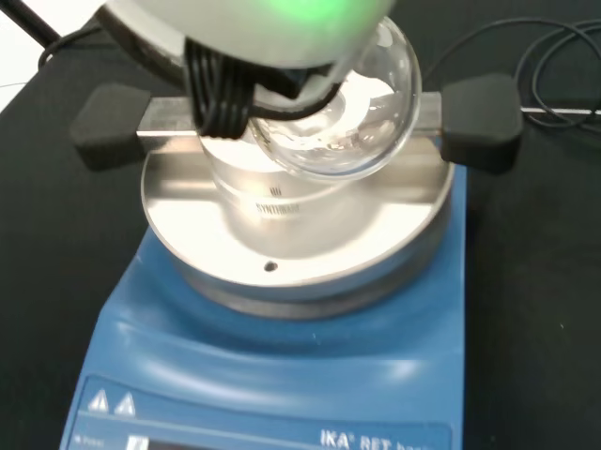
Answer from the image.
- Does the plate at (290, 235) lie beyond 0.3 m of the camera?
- nope
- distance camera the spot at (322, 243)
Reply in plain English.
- It's roughly 0.231 m from the lens.
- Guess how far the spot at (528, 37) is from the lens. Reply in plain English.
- Roughly 0.455 m from the viewpoint.
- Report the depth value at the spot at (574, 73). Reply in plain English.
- The camera is 0.420 m from the spot at (574, 73).
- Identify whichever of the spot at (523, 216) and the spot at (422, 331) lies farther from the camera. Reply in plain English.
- The spot at (523, 216) is the farther one.
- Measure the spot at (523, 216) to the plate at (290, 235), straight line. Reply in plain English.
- Estimated: 0.172 m.
